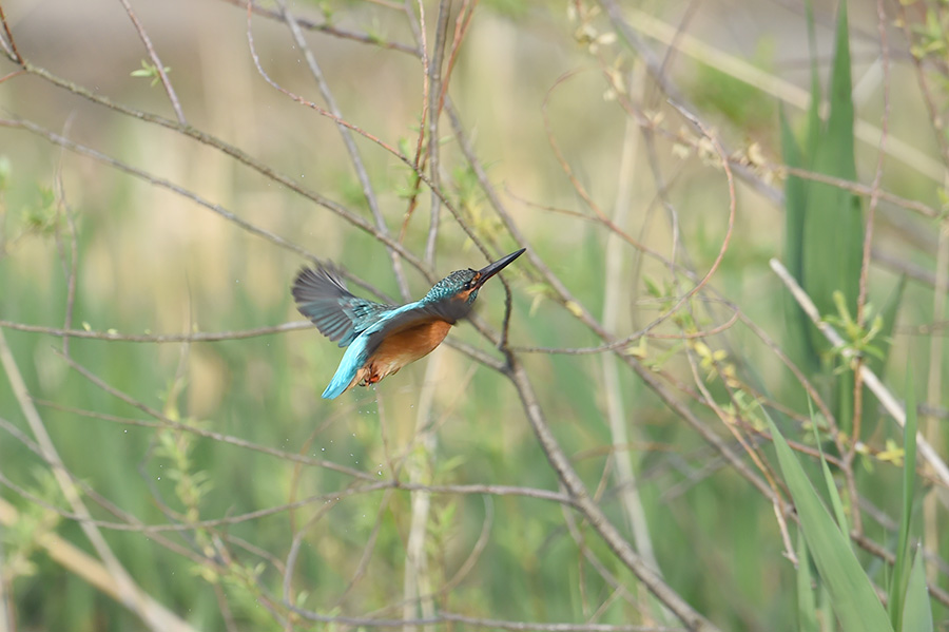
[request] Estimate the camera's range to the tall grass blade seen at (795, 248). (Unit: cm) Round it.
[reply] 123 centimetres.
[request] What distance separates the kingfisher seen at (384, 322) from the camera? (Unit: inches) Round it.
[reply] Approximately 35 inches.
